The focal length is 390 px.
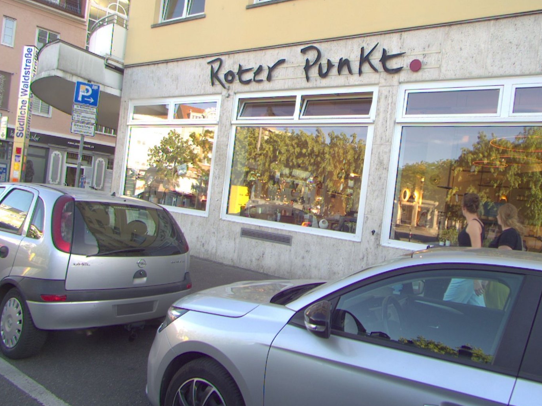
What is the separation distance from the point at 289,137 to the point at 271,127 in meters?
7.66

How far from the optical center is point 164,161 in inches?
458

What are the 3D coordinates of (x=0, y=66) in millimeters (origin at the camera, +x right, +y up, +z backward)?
(-15246, 7467, -24111)

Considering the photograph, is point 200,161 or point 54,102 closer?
point 54,102

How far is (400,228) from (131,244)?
4.25m

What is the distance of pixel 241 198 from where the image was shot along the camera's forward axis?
28.8 feet

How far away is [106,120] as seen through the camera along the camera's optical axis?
15.1 meters

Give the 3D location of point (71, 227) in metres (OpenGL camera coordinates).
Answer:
(-1.73, -0.21, -3.61)

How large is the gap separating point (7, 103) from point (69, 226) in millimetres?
25263

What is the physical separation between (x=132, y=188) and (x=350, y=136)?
6761mm

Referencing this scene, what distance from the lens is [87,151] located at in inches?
1046

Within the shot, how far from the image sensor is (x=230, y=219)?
829cm

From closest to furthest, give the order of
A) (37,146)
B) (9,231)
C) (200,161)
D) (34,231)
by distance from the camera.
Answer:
(34,231) < (9,231) < (200,161) < (37,146)

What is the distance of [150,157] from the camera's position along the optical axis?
36.9ft

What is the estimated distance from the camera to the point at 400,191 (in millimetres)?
6656

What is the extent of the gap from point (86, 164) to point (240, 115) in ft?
71.7

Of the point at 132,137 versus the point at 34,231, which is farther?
the point at 132,137

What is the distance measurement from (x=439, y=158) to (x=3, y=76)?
2479 cm

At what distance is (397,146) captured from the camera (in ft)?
20.4

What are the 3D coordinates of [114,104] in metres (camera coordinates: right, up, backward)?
(-4.43, 2.71, -11.78)

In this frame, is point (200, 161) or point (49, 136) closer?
point (200, 161)

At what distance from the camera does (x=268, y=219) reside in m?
7.89

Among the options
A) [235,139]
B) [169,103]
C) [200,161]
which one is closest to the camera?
[235,139]
